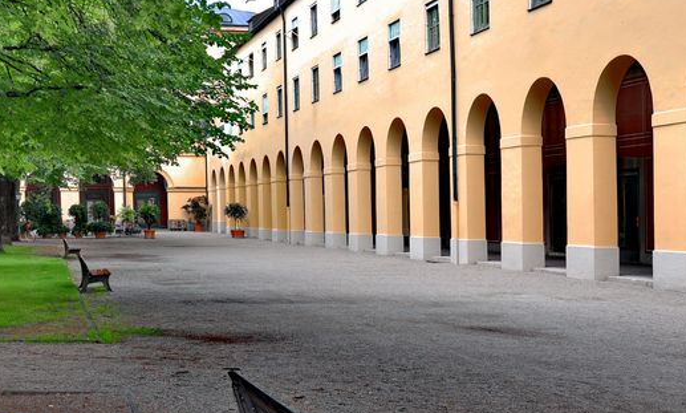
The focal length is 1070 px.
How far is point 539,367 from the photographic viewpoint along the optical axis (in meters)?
10.2

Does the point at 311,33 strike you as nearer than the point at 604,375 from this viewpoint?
No

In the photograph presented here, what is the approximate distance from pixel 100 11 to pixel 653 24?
9.55m

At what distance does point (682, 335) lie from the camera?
492 inches

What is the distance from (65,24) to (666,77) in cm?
1007

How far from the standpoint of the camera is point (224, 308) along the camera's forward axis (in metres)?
16.5

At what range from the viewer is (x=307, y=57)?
44547mm

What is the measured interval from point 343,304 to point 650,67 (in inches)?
280

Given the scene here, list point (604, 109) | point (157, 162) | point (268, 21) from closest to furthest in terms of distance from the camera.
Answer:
point (604, 109) < point (157, 162) < point (268, 21)

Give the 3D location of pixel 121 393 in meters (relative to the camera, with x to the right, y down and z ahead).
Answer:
(-1.83, 1.54, 8.76)

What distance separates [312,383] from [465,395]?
57.8 inches

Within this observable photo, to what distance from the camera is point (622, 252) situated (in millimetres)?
27309

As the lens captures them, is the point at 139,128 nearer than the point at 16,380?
No

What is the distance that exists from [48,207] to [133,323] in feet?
156

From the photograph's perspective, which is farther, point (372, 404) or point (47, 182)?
point (47, 182)

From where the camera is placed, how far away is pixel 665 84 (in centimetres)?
1868

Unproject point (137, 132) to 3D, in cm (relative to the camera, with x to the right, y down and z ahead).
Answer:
(-343, -123, 1802)

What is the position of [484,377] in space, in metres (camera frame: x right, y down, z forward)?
(1.29, 1.56, 9.63)

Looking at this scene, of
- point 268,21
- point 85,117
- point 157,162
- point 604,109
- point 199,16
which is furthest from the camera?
point 268,21

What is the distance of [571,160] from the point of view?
21.8m

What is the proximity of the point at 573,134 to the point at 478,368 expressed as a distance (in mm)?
12263

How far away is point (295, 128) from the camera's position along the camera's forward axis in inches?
1817

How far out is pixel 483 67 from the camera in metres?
26.1
